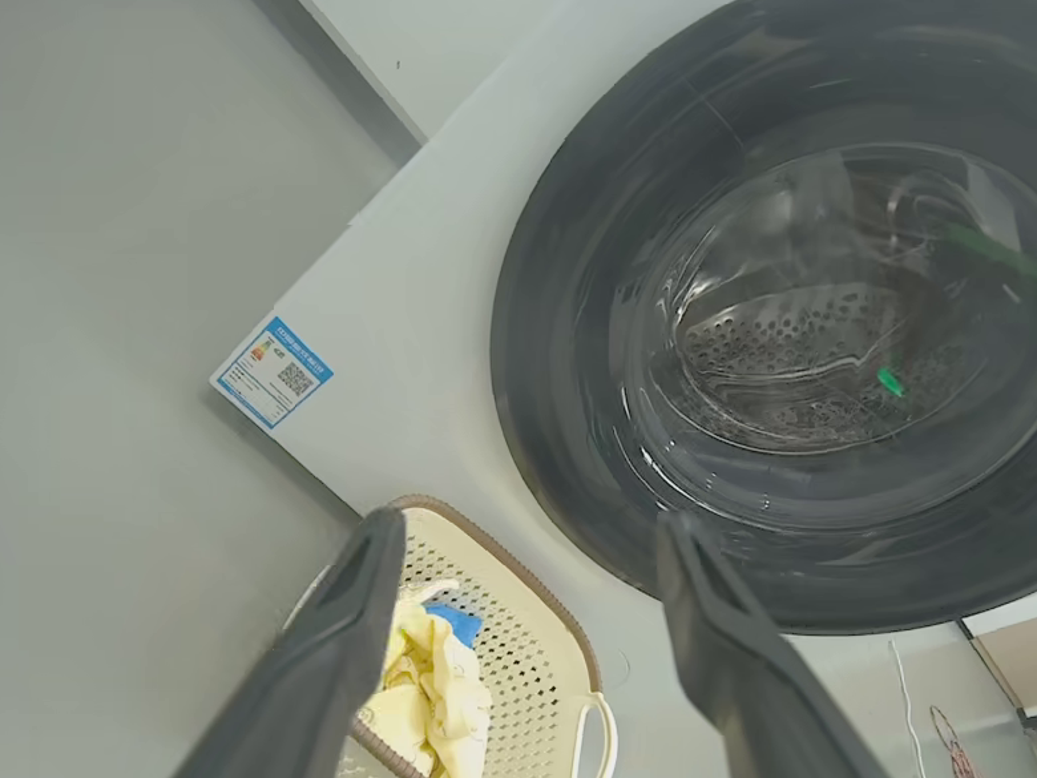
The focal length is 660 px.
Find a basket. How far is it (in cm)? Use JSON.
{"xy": [532, 643], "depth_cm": 65.1}
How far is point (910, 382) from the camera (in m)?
0.491
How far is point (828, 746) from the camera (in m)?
0.065
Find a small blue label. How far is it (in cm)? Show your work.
Location: (278, 373)
Edges: (244, 347), (299, 402)
Size in pixels = √((299 − 244)² + (402 − 347)²) = 78 px
Real size ≈ 6.5 cm
Distance = focal length × real size ÷ size in pixels = 660 × 6.5 ÷ 78 = 55.0 cm
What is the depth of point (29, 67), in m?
0.643
